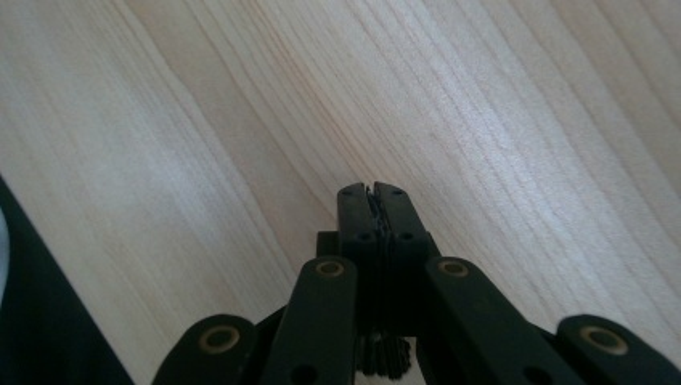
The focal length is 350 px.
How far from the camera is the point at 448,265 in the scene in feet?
0.241

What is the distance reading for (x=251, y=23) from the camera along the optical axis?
12.7cm

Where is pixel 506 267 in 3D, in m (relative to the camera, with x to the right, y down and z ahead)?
(0.058, 0.026, 0.122)

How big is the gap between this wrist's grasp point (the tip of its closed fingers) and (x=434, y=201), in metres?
0.027

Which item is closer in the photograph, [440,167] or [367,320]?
[367,320]

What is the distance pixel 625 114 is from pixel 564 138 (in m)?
0.020

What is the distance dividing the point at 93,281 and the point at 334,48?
0.443 ft

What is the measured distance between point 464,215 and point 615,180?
5.0 cm

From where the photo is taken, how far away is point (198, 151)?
0.439ft

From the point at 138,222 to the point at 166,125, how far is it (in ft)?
0.132

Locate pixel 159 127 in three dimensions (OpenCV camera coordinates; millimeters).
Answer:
(-70, -25, 135)

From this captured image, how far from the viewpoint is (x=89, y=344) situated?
16.3 cm

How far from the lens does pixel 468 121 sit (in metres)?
0.120

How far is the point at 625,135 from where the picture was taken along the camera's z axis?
11.4 cm

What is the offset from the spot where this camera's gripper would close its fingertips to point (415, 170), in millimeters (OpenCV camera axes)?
(18, -14, 11)

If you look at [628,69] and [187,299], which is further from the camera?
[187,299]

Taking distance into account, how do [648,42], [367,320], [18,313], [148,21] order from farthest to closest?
[18,313] > [148,21] > [648,42] > [367,320]

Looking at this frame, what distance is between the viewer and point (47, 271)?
0.157 metres

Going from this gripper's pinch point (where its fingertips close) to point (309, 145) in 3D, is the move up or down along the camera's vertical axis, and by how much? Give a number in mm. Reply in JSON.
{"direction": "up", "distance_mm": 24}

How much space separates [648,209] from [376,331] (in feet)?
0.334

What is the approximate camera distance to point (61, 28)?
138 millimetres

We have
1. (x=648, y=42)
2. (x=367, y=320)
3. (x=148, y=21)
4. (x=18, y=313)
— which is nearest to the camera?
(x=367, y=320)

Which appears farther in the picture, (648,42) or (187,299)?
(187,299)

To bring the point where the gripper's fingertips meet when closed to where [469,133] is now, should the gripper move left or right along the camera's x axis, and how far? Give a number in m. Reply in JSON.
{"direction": "right", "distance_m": 0.036}

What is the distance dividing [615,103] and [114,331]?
0.206m

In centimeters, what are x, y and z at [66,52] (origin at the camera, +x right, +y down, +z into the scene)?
(-10.9, -5.6, 13.8)

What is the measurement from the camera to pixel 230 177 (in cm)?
13.3
